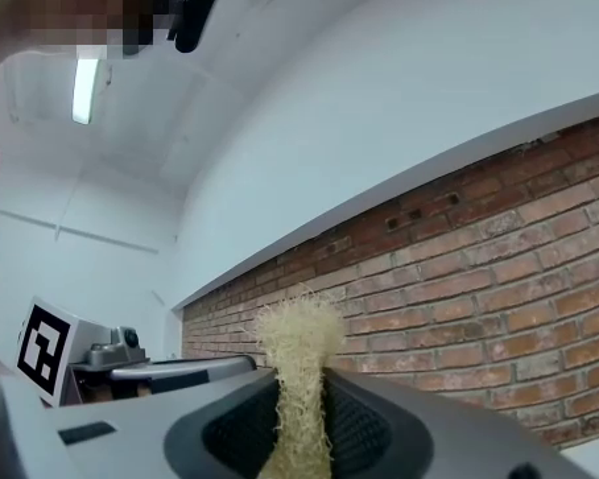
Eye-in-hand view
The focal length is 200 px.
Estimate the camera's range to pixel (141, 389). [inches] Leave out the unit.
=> 3.6
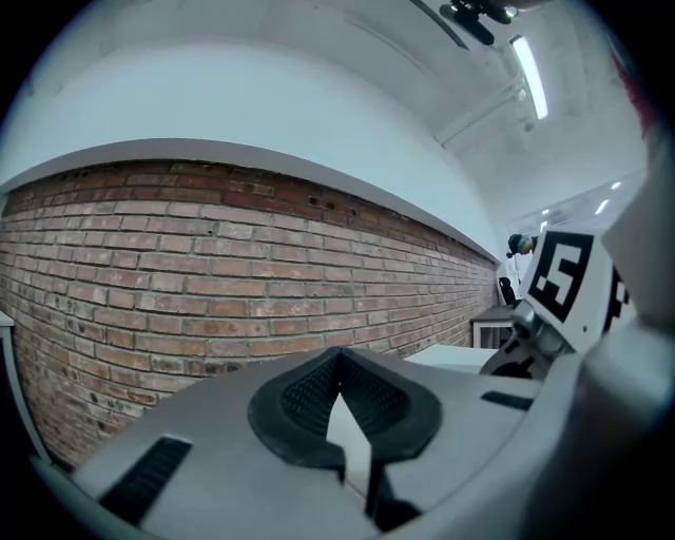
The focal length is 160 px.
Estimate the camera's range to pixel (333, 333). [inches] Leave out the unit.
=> 21.4
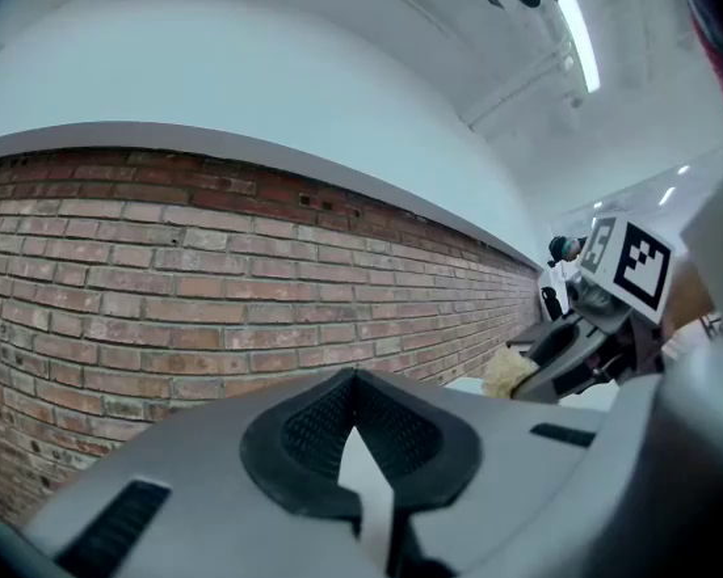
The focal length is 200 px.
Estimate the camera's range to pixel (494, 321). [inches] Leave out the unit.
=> 47.2
